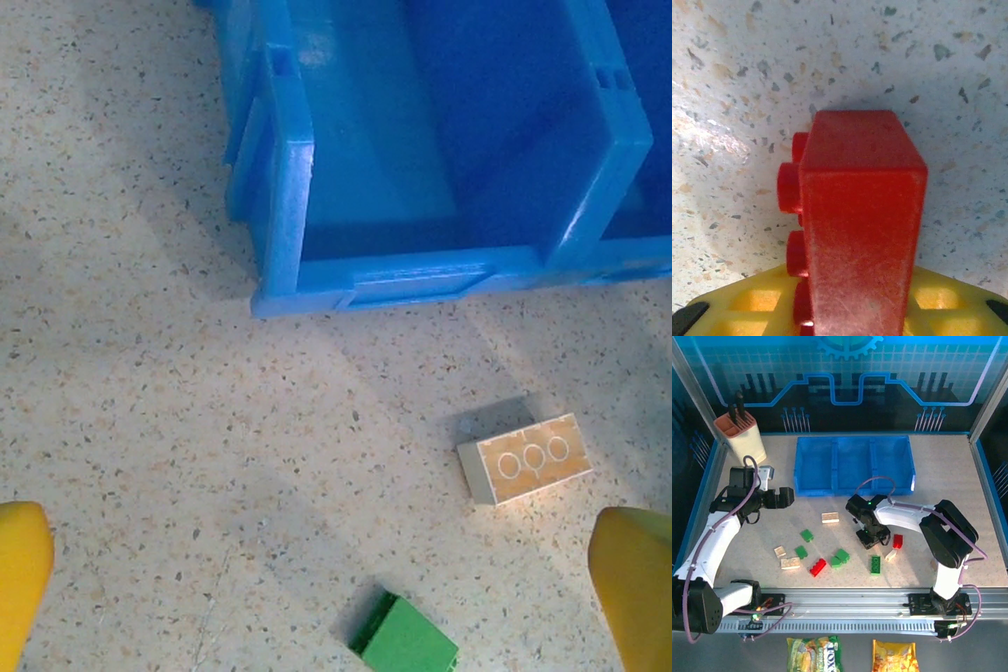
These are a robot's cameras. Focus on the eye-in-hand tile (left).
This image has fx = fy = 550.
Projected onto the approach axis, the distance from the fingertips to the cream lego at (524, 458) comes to 0.152m.
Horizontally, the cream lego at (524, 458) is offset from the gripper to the right.
